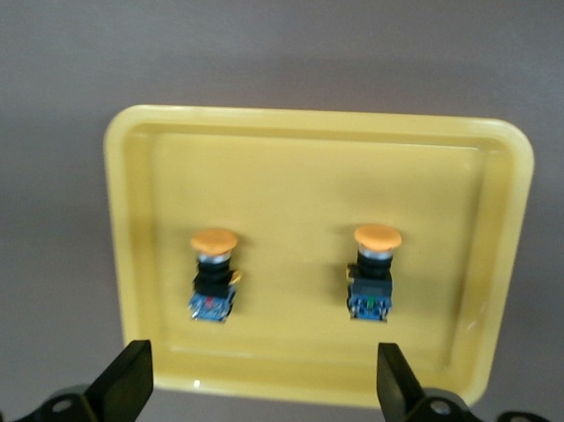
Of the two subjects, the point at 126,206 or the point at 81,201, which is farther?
the point at 81,201

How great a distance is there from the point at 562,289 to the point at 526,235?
6.2cm

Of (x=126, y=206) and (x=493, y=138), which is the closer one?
(x=493, y=138)

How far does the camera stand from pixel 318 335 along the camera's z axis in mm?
369

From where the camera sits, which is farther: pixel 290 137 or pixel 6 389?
pixel 6 389

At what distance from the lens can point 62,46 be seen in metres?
0.32

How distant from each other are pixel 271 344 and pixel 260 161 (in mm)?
181

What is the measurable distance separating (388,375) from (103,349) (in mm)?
362

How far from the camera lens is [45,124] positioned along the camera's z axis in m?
0.34

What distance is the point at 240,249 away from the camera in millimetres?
353

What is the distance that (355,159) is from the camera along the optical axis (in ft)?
1.05

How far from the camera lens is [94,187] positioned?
0.35 m

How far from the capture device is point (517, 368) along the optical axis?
352mm

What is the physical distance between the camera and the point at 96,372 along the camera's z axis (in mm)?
409

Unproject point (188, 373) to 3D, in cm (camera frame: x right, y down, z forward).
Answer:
(-9.1, 15.8, 37.2)

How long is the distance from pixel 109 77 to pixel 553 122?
1.190 feet

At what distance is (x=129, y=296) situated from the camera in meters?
0.35

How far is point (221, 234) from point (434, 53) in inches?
8.98

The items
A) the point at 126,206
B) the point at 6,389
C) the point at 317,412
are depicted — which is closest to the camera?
the point at 126,206

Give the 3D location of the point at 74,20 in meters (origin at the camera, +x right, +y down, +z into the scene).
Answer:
(-0.169, -0.156, 0.315)

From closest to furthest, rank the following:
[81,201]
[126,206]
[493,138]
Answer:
[493,138], [126,206], [81,201]

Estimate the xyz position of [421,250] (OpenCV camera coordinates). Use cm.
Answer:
(12.3, 3.5, 33.5)

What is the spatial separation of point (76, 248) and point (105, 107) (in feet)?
0.46
